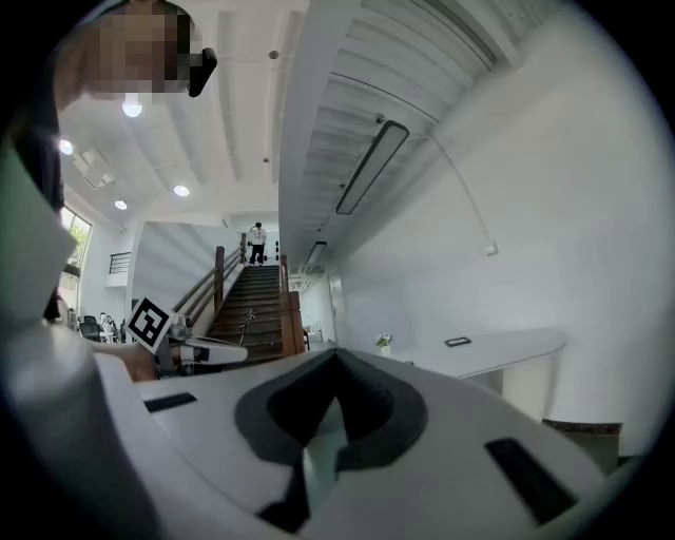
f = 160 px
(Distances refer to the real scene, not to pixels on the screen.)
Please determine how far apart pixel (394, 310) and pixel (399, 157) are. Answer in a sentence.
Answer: A string stretched from pixel (394, 310) to pixel (399, 157) would measure 1.91 metres.
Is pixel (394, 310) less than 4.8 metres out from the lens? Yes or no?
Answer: Yes.
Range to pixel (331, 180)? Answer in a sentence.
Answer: In this image, the depth of pixel (331, 180) is roughly 1.86 metres.
